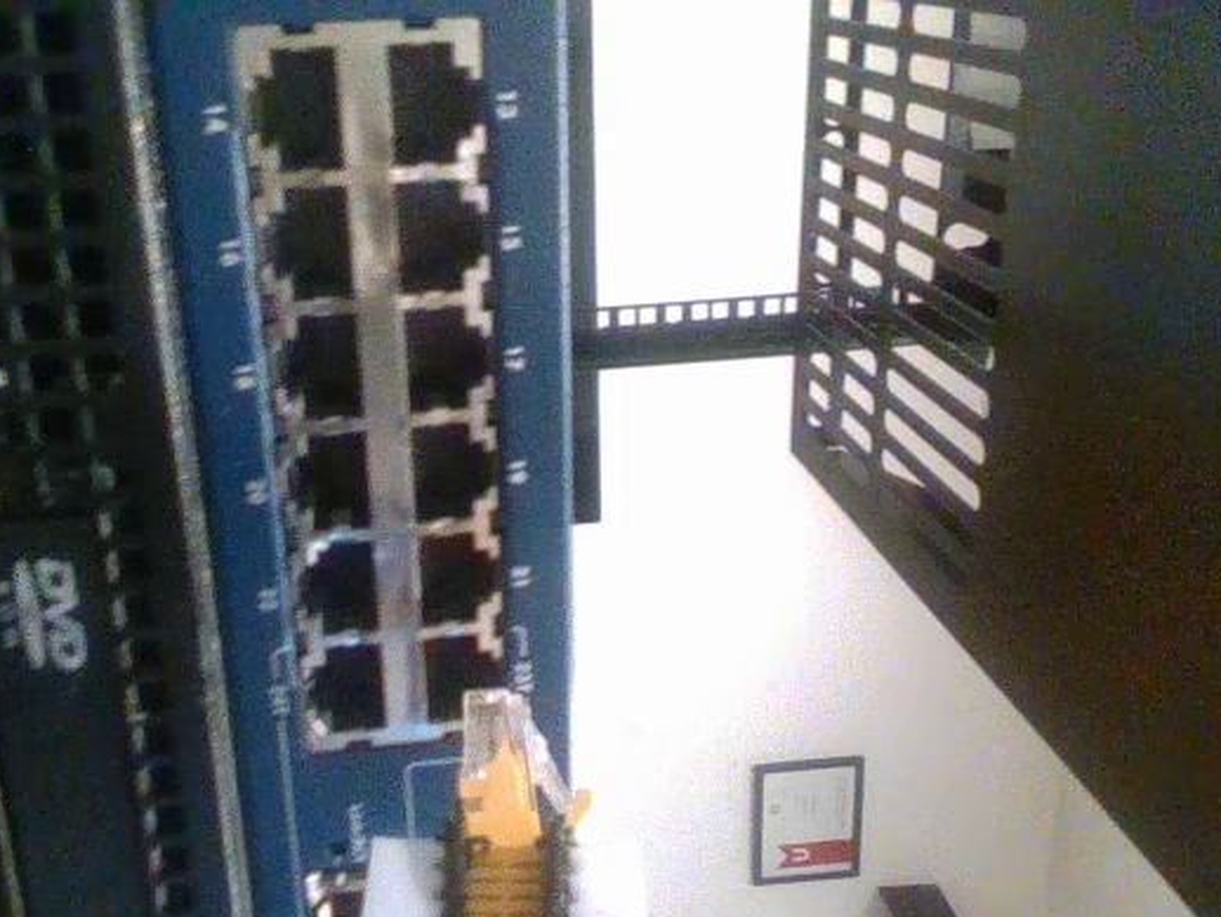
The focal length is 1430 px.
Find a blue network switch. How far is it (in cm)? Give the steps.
Position in the image: (364, 152)
Edge pixels: (205, 478), (568, 469)
Span in the image = √((568 - 205)² + (478 - 469)²) = 363 px
True span ≈ 4.3 cm
Depth = focal length × true span / span in the image = 1430 × 4.3 / 363 = 16.9 cm
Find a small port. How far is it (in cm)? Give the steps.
Position in the image: (446, 352)
Edge pixels: (443, 310), (451, 406)
Span in the image = √((451 - 443)² + (406 - 310)²) = 96 px
True span ≈ 1.1 cm
Depth = focal length × true span / span in the image = 1430 × 1.1 / 96 = 16.4 cm
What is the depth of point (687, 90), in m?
2.50
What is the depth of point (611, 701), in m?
3.26
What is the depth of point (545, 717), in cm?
18.7
